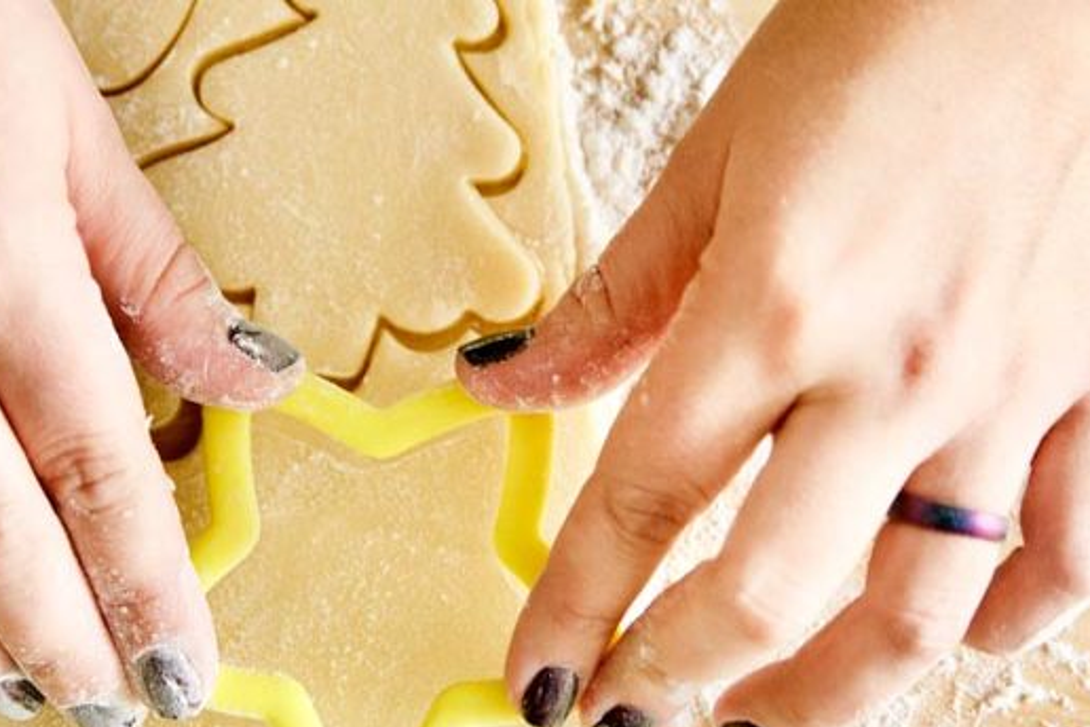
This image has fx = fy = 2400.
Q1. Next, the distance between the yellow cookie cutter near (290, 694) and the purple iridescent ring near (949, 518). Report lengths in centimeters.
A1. 11.8 cm

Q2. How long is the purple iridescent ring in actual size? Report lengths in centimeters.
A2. 1.9 cm

